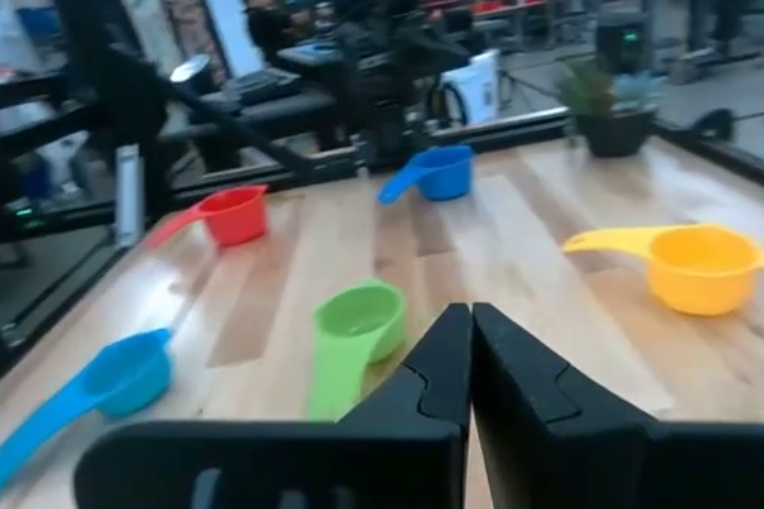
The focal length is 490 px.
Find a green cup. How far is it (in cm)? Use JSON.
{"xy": [360, 319], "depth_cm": 38.5}
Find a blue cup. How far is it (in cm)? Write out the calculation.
Position in the image: (437, 170)
Endpoints: (394, 176), (472, 172)
Size in pixels = sqrt((472 - 394)^2 + (176 - 172)^2) = 78 px
Physical size: about 9.9 cm
Distance from the camera = focal length * physical size / size in pixels = 490 * 9.9 / 78 = 62.2 cm
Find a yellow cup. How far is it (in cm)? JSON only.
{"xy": [707, 260], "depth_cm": 36.1}
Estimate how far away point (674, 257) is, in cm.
36.6
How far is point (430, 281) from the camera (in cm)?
44.3
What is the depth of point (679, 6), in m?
4.610
